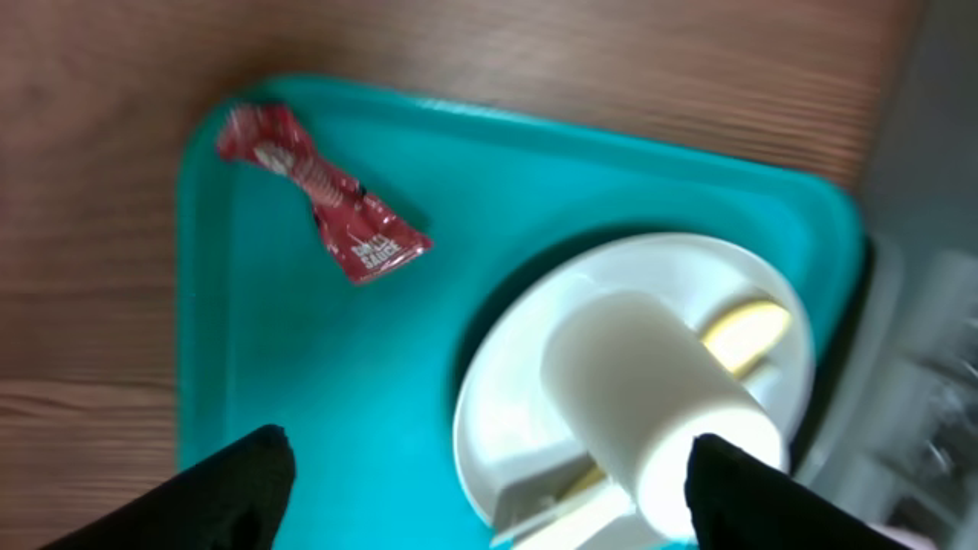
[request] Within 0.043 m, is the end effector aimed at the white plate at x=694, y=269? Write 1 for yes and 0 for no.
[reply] 0
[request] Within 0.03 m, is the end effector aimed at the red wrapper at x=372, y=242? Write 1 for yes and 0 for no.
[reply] 0
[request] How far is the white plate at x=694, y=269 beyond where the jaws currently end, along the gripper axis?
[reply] 14.1 cm
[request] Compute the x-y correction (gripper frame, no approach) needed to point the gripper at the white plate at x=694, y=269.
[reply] right: 9.7 cm / down: 2.8 cm
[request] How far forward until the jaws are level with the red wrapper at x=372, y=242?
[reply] 10.9 cm
